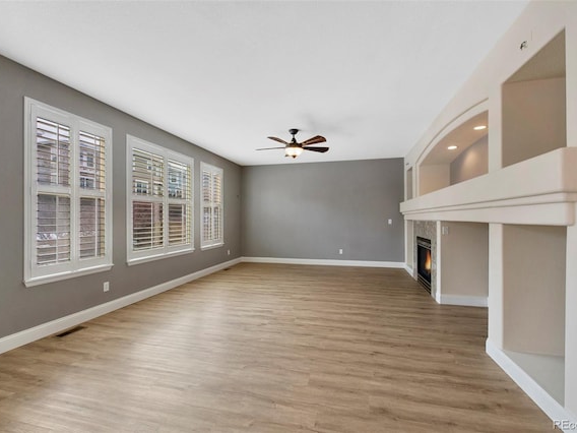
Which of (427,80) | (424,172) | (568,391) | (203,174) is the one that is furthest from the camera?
(203,174)

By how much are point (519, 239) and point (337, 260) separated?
17.3 feet

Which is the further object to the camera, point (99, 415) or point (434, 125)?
point (434, 125)

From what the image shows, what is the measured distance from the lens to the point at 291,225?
24.9 ft

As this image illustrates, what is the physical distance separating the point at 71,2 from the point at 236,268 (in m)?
5.74

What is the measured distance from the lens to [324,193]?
7337 mm

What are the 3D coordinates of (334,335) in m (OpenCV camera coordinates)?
(0.55, 1.40, 2.89)

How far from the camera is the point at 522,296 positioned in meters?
2.10

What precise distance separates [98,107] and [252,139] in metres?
2.52

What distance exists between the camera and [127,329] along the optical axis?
3.11 m

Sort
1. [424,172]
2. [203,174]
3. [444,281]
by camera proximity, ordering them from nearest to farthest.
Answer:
1. [444,281]
2. [424,172]
3. [203,174]

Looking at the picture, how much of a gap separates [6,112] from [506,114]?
480 centimetres

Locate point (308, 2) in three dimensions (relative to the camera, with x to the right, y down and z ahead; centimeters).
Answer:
(15, -159, 184)

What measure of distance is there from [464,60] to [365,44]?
1.10m

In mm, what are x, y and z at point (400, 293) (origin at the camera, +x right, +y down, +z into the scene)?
(2059, 1403, 4487)

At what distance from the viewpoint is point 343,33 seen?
2.13 m

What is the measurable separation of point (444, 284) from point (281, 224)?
470cm

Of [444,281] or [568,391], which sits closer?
[568,391]

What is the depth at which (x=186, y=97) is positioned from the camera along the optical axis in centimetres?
333

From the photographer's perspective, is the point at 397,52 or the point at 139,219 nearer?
the point at 397,52

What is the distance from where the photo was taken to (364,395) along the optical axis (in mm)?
1901

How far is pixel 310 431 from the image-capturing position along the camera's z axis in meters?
1.60

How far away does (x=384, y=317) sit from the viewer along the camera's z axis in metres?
3.40
